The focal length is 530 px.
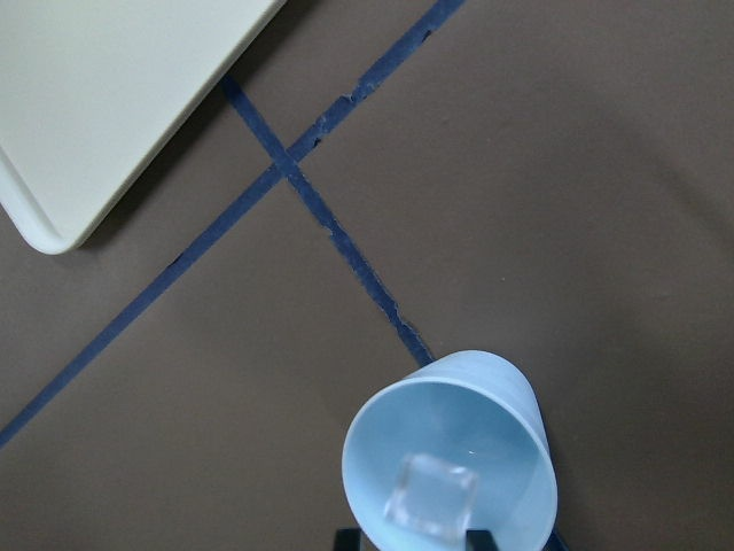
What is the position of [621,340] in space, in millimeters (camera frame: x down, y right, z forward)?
(30, 114, 239)

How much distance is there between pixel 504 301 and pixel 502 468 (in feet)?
0.254

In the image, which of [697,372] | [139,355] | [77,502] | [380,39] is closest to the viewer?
[697,372]

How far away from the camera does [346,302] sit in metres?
0.284

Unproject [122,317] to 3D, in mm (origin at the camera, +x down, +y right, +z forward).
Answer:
(28, -159, 341)

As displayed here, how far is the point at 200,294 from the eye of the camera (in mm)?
317

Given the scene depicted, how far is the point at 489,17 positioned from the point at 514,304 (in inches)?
5.24

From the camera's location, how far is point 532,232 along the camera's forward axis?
9.70 inches

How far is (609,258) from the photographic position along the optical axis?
236mm

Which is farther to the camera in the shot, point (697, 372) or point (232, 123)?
point (232, 123)

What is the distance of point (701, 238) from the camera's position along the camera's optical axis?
223mm

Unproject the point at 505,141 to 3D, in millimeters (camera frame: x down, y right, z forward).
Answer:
(-61, 63, 246)

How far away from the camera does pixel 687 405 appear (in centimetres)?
23.2

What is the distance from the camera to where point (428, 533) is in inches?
8.30

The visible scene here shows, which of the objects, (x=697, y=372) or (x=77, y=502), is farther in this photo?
(x=77, y=502)

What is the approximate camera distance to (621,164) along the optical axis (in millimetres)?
230

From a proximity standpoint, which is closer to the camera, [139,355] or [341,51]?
[341,51]

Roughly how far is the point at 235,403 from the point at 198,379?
2.9 centimetres

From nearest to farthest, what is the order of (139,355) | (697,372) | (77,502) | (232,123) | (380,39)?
(697,372) < (380,39) < (232,123) < (139,355) < (77,502)

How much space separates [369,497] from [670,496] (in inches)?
5.49

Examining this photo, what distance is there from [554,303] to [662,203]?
0.062m

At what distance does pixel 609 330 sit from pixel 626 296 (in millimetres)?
17

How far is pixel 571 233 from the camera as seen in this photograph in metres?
0.240
